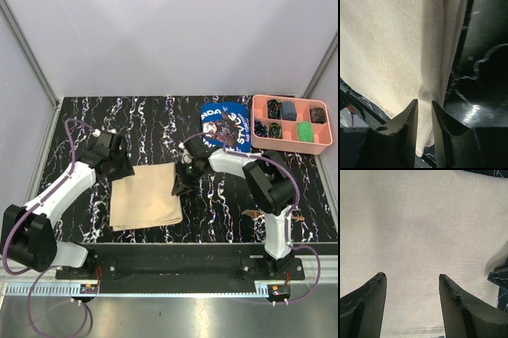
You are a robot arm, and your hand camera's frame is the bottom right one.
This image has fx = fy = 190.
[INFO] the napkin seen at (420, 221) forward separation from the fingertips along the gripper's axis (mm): 106
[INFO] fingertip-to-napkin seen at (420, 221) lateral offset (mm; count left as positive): -7
